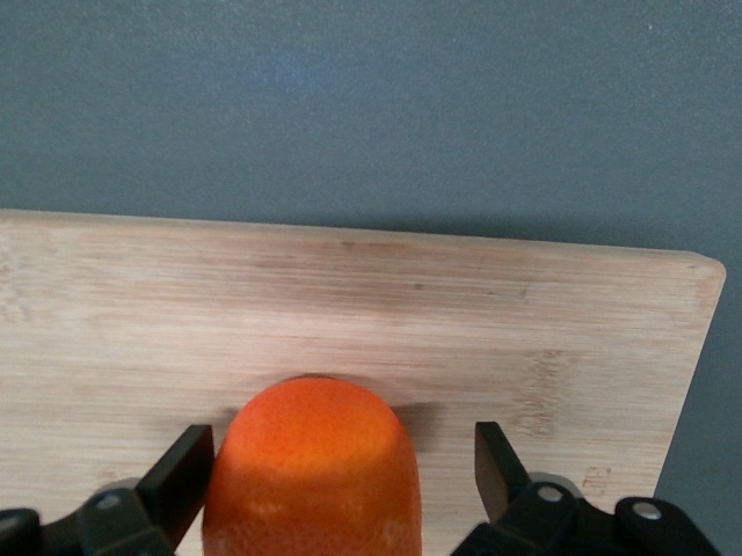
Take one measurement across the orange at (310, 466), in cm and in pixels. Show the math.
Real span ≈ 6.0 cm
Opposite edges: (215, 466), (416, 466)
Apparent span = 416 - 215 = 201 px
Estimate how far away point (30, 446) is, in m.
0.165
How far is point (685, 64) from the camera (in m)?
0.143
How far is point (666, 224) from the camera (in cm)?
15.9
